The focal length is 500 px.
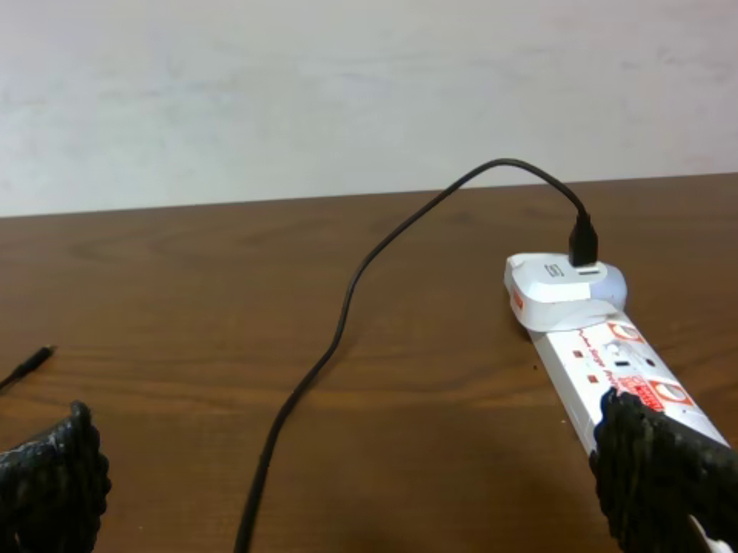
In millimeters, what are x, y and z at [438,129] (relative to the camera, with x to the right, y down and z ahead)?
(77, -164, 563)

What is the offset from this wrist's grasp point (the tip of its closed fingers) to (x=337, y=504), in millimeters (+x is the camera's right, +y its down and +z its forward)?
(-11, 87, 169)

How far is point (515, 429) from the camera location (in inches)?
11.89

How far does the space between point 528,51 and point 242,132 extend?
319 millimetres

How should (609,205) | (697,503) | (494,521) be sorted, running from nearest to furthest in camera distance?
(697,503) → (494,521) → (609,205)

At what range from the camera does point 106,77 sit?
1.738 feet

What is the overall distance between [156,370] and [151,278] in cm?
14.1

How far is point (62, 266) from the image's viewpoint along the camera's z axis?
50.0cm

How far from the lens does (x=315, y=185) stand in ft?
1.955

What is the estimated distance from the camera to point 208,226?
1.832ft

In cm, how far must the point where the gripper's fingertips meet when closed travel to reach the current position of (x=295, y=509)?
19.2

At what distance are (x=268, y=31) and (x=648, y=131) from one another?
428 mm

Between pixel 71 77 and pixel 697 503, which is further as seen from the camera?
pixel 71 77

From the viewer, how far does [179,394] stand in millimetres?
336

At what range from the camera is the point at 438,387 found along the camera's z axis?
0.333 meters

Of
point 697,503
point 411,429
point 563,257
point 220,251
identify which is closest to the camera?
point 697,503

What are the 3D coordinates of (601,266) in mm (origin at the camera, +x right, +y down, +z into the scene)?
(155, -7, 341)

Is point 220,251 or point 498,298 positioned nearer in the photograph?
point 498,298

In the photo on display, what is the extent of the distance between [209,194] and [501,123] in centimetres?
35.1

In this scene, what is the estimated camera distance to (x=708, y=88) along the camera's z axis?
1.791 ft

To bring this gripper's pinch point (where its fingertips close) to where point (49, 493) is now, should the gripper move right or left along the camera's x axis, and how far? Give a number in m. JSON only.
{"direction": "left", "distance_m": 0.044}

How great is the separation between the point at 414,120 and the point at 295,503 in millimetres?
424

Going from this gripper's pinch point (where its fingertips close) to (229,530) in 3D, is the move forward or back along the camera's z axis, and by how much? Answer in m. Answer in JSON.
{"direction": "forward", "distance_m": 0.157}

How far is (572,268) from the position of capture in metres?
0.342

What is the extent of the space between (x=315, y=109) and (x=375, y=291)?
0.782 feet

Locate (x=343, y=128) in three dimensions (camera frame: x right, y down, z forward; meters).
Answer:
(-0.029, -0.167, 0.561)

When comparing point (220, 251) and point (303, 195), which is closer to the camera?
point (220, 251)
